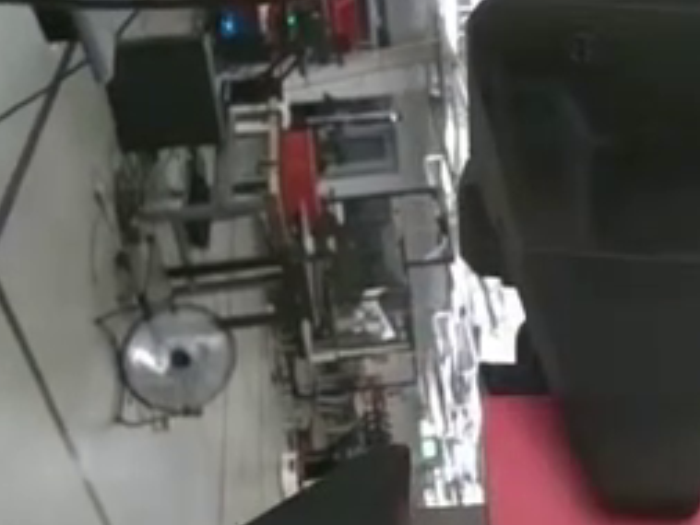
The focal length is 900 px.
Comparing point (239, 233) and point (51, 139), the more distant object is point (239, 233).
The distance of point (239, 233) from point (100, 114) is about 0.95 meters.
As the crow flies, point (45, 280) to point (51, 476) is 0.76 meters.
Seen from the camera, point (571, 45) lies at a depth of 0.13 meters.
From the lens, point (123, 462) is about 4.32 meters away.
